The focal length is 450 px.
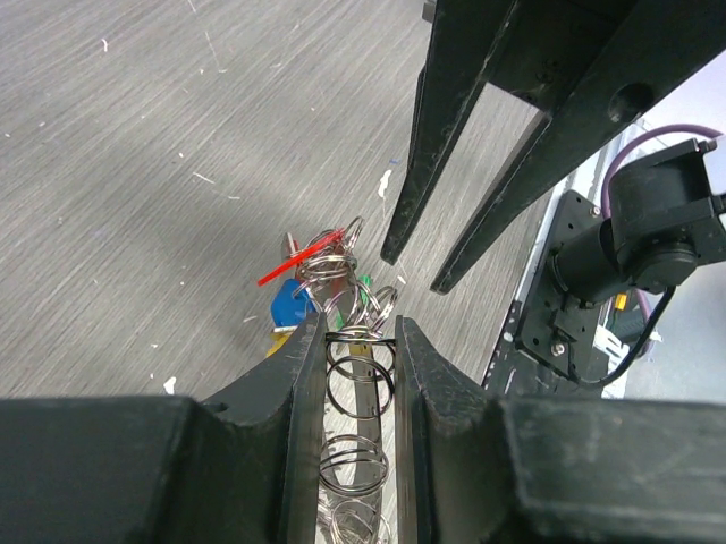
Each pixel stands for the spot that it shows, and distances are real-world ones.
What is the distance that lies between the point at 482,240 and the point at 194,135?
28.5 centimetres

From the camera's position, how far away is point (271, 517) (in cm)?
6.9

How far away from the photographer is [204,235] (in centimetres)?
31.8

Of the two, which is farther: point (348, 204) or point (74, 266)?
point (348, 204)

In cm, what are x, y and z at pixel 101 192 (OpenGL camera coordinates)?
(-18.0, 5.6, -30.3)

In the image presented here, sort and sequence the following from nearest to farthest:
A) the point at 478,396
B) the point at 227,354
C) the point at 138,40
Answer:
the point at 478,396 → the point at 227,354 → the point at 138,40

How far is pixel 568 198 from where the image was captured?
459 mm

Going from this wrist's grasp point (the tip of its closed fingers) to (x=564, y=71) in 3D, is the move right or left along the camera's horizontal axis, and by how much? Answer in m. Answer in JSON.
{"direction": "right", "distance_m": 0.050}

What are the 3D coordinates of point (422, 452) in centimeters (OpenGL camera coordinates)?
(0.9, -2.8, -6.8)

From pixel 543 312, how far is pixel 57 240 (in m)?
0.375

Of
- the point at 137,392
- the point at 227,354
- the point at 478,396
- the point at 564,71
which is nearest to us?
the point at 478,396

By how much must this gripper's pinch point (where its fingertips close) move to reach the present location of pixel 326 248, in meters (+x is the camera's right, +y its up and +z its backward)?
(-0.012, 0.027, -0.022)

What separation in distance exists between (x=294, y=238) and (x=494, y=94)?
12.19 inches

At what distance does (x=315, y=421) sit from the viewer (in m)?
0.110

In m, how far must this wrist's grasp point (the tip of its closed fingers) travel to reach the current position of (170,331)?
0.183

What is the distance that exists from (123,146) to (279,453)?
326mm

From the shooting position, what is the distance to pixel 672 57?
0.093 metres

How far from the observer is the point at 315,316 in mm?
140

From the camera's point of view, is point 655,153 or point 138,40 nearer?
point 655,153

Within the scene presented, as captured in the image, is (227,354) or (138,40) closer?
(227,354)

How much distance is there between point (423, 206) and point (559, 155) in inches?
1.62

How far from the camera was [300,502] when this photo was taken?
0.281ft

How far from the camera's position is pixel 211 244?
12.47 inches

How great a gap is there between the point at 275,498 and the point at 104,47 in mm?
402

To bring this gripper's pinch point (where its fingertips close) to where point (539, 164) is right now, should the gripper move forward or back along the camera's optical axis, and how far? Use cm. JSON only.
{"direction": "back", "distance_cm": 3.1}

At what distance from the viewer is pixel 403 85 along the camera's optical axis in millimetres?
451

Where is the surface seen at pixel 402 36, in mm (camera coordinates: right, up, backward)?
(42, 258, -480)
